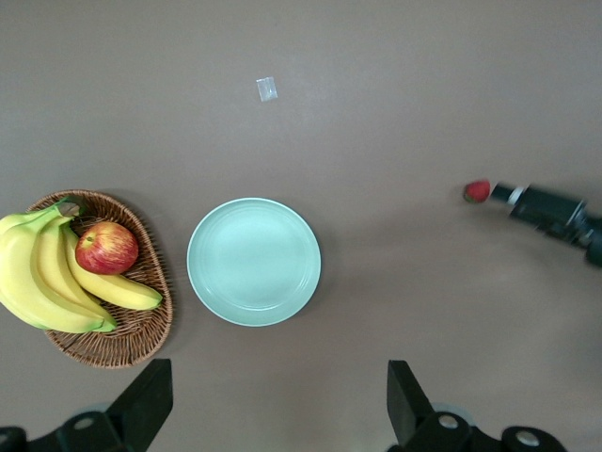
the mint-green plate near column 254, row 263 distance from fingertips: 0.40m
